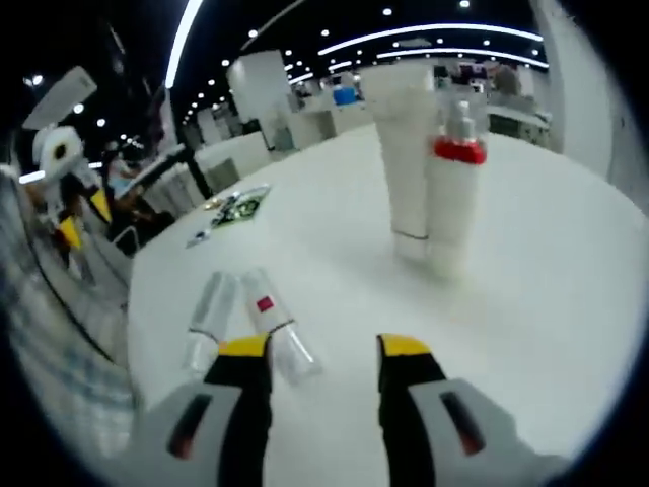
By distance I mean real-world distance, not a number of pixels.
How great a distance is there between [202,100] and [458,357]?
5.975 m

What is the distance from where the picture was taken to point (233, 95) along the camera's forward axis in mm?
3676

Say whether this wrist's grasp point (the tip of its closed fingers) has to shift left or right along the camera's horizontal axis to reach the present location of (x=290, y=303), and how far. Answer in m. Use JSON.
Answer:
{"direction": "left", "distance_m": 0.045}

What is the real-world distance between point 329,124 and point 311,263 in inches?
148.73

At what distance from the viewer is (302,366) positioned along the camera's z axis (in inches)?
5.80

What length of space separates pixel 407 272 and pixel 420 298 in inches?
1.35

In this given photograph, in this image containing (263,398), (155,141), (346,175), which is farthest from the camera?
(155,141)

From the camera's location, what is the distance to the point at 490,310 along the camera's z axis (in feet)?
0.447

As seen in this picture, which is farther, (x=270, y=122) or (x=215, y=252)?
(x=270, y=122)

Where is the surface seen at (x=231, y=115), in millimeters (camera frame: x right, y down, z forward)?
(-2297, -3133, 4205)

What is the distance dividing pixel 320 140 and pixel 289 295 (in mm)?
3785

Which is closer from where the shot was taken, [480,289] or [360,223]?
[480,289]

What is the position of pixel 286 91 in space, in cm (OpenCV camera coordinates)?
(-83.1, -326.8, 373.3)

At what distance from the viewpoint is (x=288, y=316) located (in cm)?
16.3

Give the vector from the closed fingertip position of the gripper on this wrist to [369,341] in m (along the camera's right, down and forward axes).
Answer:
(0.025, 0.024, 0.026)

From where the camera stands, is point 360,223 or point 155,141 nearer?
point 360,223

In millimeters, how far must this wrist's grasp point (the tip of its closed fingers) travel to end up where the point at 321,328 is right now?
51

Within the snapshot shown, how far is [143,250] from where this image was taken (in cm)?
42.4

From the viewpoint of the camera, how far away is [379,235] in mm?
250

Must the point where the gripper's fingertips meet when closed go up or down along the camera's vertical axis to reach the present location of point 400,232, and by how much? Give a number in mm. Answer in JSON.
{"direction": "up", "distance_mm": 64}

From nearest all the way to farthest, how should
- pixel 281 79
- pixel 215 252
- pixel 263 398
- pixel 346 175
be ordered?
pixel 263 398
pixel 215 252
pixel 346 175
pixel 281 79

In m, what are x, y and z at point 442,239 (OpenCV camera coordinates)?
(0.097, -0.002, 0.155)

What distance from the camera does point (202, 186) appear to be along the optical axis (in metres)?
0.741

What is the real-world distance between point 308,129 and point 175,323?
372.3 centimetres

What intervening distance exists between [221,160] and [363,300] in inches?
77.16

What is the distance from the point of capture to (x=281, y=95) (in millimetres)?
3723

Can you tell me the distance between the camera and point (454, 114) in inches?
3.91
